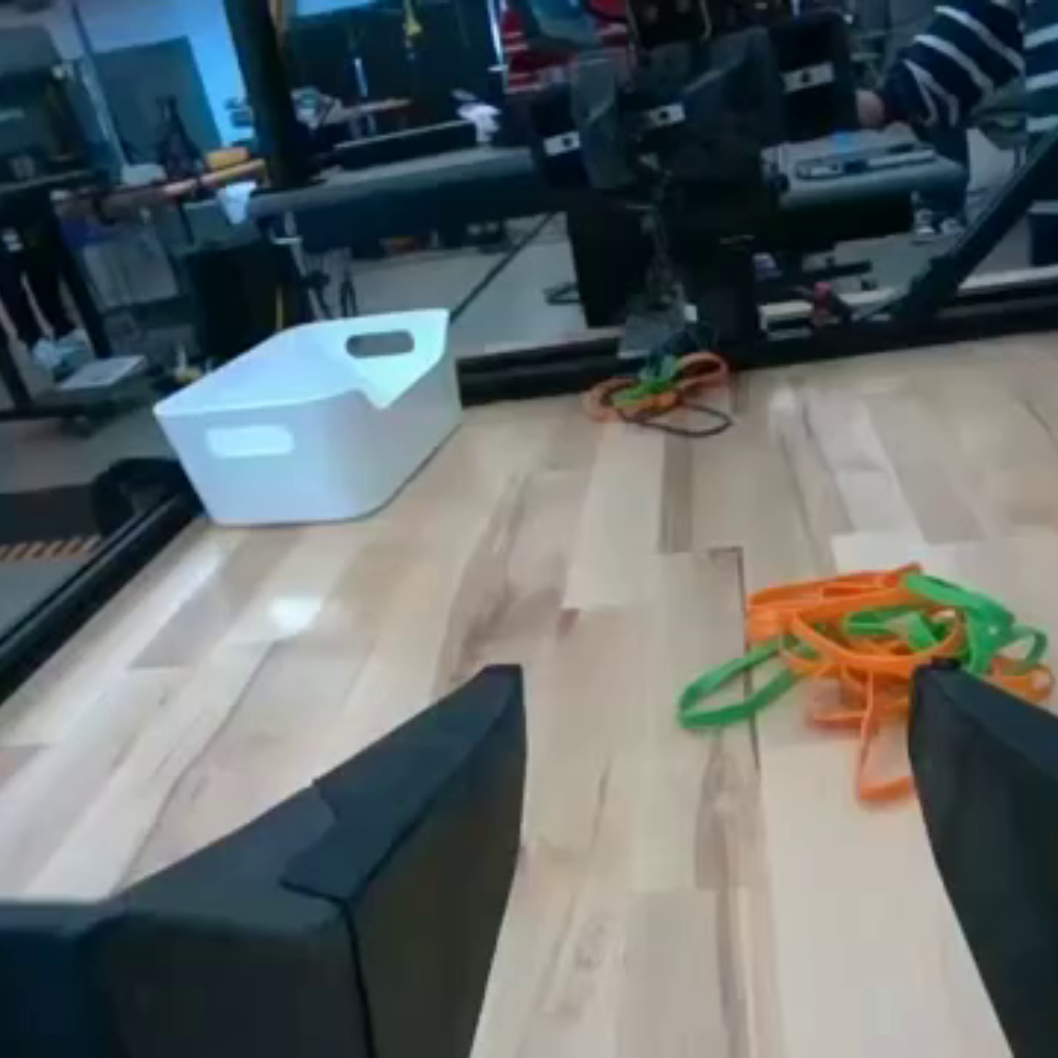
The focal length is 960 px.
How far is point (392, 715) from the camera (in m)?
0.40
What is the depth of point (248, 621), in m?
0.49
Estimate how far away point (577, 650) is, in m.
0.42
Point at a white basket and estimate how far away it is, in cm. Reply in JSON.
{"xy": [310, 427], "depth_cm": 55.2}
